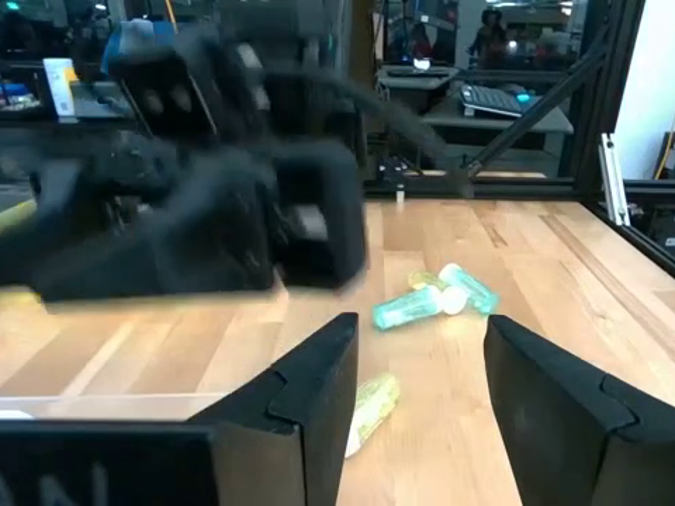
> How far is the surface at (391,329) away from the bottles near (377,404)? Give it in m.
0.113 metres.
> Tell me how far it is between the surface at (554,179) and the surface at (10,368). Give it in m.
0.827 metres.
> If I'm looking through this camera, how far away is the surface at (554,179)? Give it in m.
0.816 metres.
> please estimate depth for the surface at (103,329)
Give it in m.
0.445 metres.
